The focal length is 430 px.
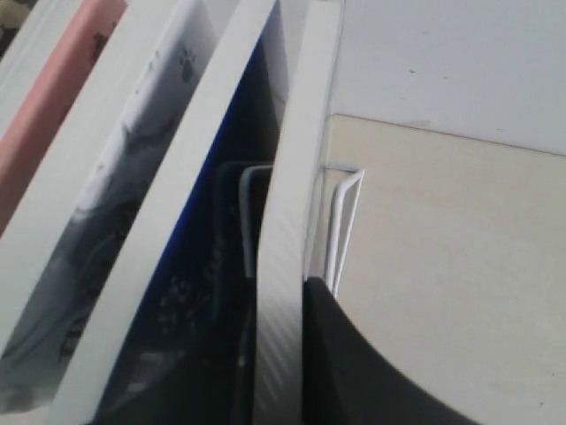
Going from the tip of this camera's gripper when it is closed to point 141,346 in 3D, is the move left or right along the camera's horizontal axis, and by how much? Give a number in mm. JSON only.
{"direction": "left", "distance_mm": 36}

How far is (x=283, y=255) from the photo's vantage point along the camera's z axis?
0.100 meters

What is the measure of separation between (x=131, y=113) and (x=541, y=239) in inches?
11.16

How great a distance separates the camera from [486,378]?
0.274m

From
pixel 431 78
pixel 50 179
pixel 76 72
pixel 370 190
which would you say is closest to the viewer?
pixel 50 179

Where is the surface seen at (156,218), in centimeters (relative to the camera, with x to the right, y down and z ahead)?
(-3.3, 0.6, 11.6)

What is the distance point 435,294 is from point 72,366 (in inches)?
9.79

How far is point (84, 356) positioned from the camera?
0.104m

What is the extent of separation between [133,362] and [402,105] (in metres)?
0.271

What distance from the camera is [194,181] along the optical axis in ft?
0.392

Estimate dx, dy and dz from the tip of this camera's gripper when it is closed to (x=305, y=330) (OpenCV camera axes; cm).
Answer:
(0.6, -0.1, -2.2)

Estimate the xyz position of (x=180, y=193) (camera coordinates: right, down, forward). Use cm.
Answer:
(-2.7, 0.0, 11.8)

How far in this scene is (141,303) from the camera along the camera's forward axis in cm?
10.9

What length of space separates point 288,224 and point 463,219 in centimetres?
24.7

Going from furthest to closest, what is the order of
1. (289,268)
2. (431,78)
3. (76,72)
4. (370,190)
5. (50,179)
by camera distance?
(370,190)
(431,78)
(76,72)
(50,179)
(289,268)

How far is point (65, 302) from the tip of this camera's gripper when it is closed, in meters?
0.059

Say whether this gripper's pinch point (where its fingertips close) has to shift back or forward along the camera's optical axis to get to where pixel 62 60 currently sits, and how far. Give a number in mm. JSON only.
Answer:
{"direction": "forward", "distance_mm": 28}

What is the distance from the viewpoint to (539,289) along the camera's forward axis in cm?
28.8

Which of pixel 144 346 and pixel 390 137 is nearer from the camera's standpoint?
pixel 144 346

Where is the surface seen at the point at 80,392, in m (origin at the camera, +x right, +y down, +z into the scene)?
(-0.046, 0.046, 0.101)

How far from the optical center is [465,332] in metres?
0.285

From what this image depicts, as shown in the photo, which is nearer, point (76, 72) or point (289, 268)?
point (289, 268)

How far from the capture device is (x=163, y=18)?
14.5cm

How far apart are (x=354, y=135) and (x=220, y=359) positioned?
0.963 ft

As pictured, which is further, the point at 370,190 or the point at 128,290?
the point at 370,190

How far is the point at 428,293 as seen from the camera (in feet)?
0.977
